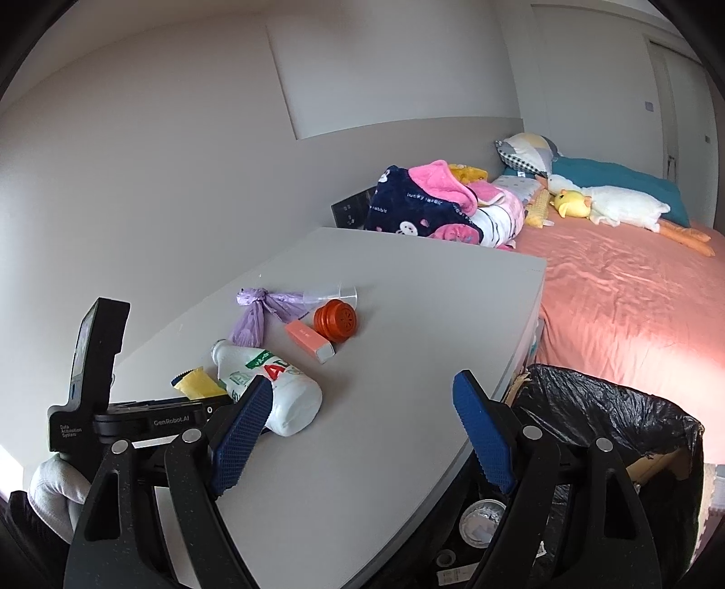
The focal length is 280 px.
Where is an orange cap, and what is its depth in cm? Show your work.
Pixel: (335, 320)
Endpoints: (318, 309), (355, 332)
Size in pixels = √((355 − 318)² + (332 − 309)²) = 44 px
Actual size ≈ 4.5 cm
Depth = focal length × actual size / size in pixels = 280 × 4.5 / 44 = 28.6 cm
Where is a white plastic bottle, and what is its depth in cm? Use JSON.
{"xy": [298, 395], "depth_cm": 20.0}
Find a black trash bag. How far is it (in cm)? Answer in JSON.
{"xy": [580, 407], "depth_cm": 26.3}
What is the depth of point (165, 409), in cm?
14.4
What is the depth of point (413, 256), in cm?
41.8
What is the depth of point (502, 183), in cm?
128.2
